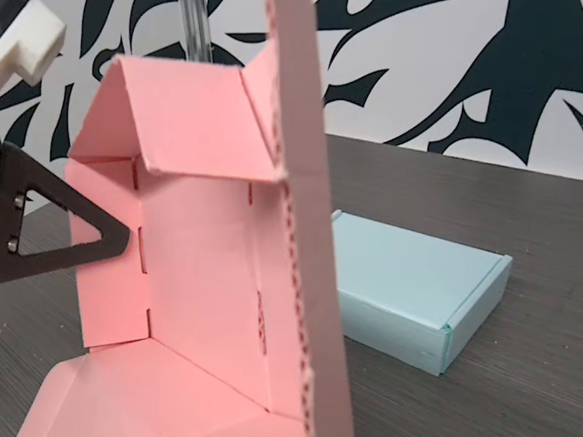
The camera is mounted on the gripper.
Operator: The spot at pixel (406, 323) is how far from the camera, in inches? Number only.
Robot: 15.6
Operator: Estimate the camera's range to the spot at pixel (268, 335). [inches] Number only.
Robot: 7.4
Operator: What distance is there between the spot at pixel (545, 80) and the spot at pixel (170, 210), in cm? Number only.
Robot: 53.4
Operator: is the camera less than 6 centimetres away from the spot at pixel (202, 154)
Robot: Nope
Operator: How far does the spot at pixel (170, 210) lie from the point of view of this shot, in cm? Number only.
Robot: 25.7
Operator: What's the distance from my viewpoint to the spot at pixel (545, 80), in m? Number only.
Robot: 0.661
